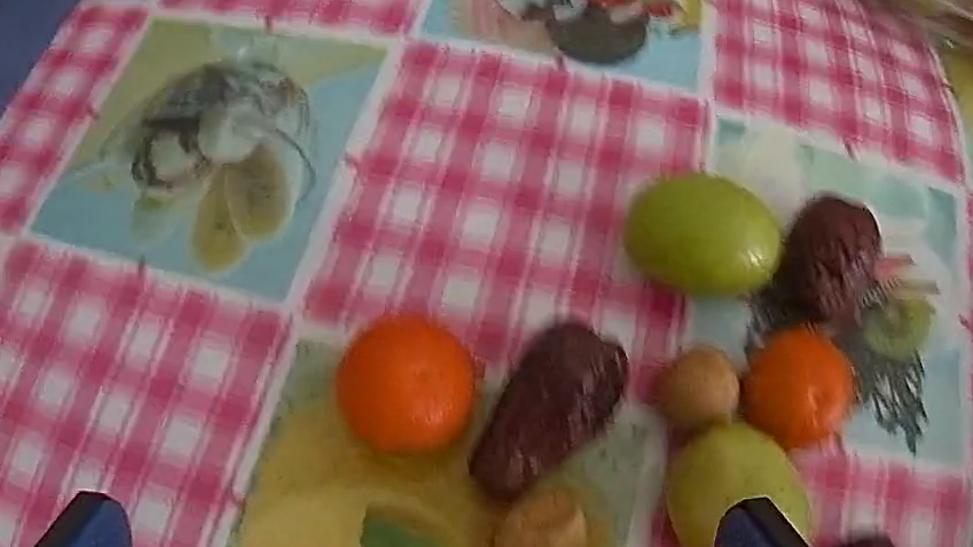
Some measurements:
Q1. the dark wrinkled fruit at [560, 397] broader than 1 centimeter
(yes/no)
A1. yes

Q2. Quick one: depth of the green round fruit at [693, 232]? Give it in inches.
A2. 7.8 inches, roughly.

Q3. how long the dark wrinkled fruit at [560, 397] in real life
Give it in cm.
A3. I'd put the dark wrinkled fruit at [560, 397] at 5.2 centimeters.

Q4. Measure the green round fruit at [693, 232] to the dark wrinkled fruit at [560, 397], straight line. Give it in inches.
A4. Roughly 2.6 inches.

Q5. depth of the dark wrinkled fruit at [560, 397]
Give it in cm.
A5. 18.4 centimeters, roughly.

